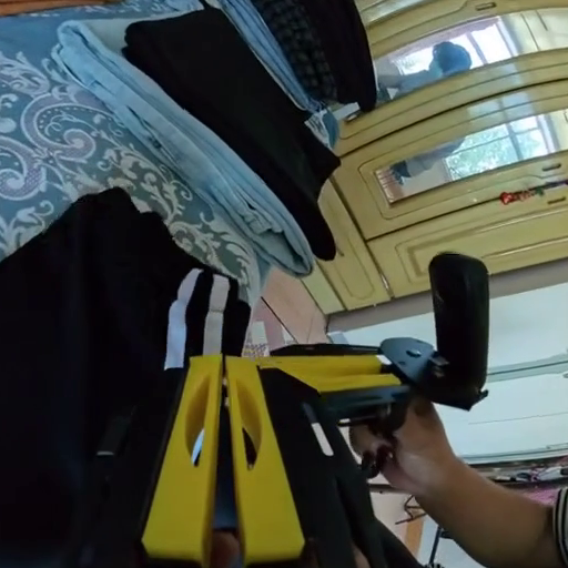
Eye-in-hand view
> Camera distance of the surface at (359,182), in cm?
About 213.0 cm.
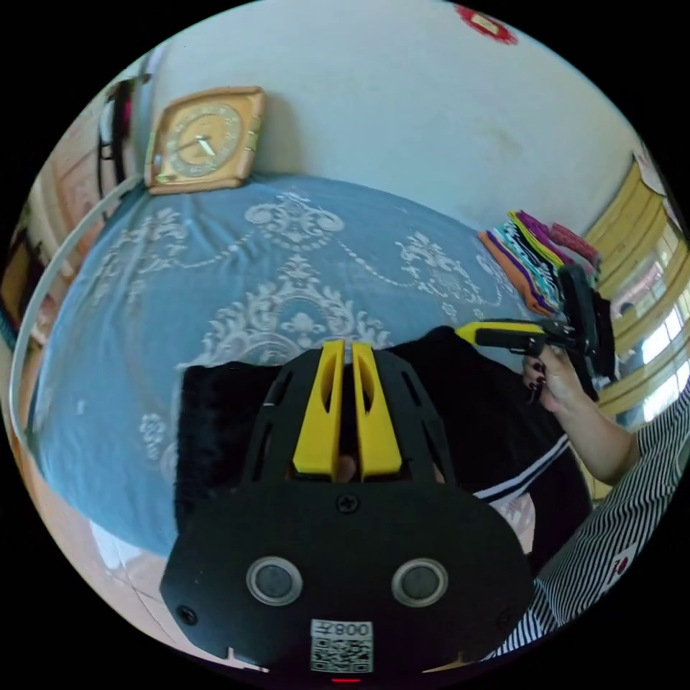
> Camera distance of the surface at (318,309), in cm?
About 53.4 cm.
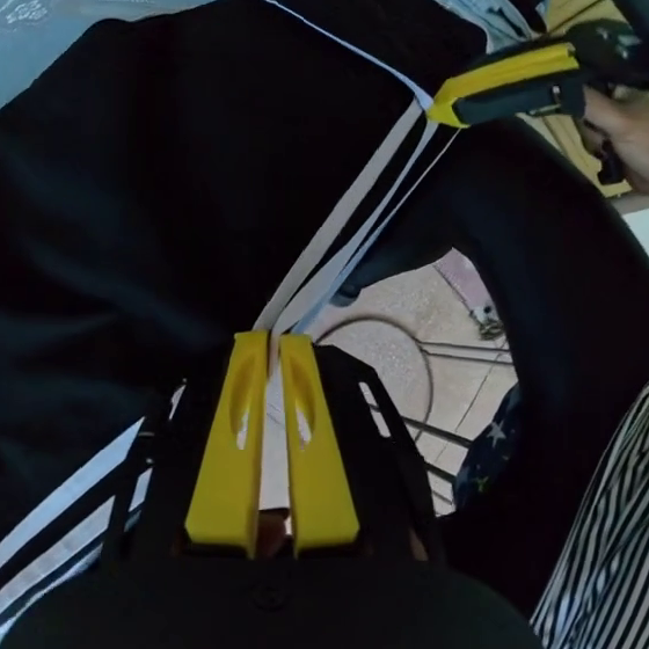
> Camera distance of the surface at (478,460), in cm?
About 50.9 cm.
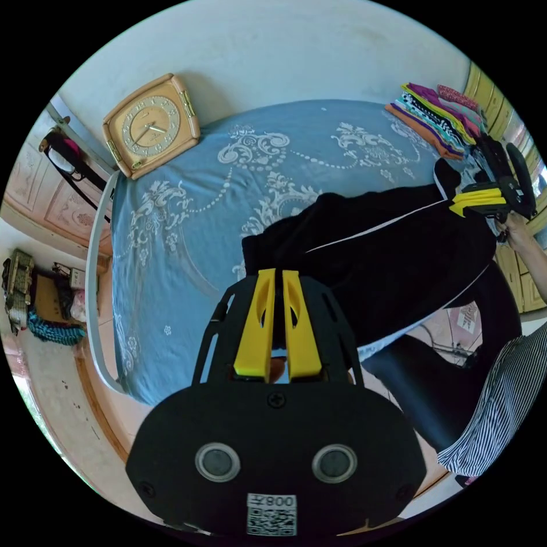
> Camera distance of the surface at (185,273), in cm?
About 60.4 cm.
